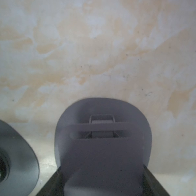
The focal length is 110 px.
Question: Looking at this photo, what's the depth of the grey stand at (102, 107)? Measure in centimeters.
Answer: Estimated at 8.9 centimeters.

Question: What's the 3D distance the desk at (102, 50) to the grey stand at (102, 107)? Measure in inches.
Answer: About 1.6 inches.

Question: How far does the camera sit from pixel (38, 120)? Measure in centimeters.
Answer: Roughly 9.5 centimeters from the viewpoint.

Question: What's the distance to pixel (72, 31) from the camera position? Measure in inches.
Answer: Maybe 3.4 inches.

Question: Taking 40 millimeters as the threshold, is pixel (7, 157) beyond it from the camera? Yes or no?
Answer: Yes.

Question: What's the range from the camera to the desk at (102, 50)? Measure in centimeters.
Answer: Around 8.6 centimeters.

